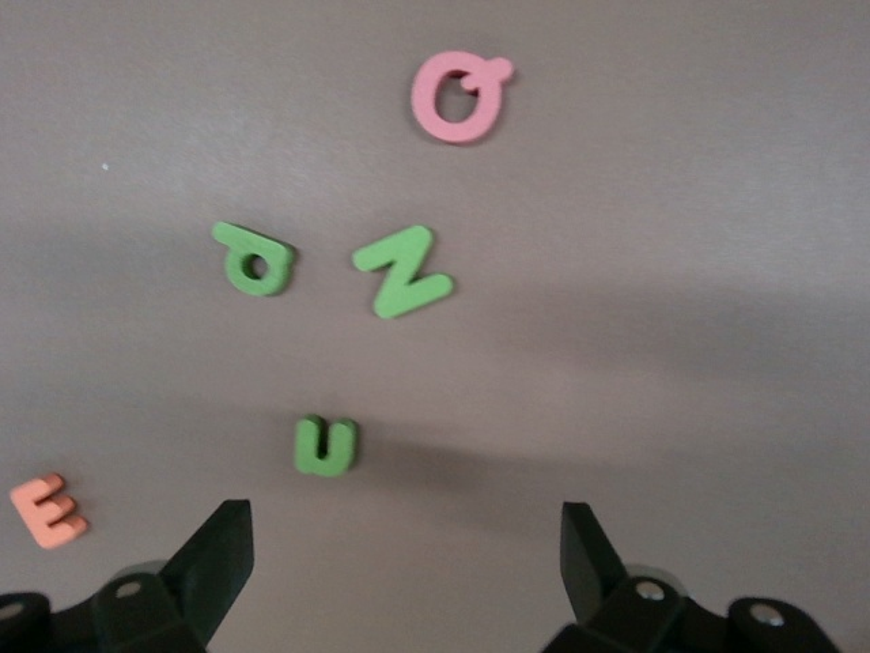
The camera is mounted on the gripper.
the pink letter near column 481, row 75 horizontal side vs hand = Right.
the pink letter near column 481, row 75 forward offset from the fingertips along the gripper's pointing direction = 4.2cm.
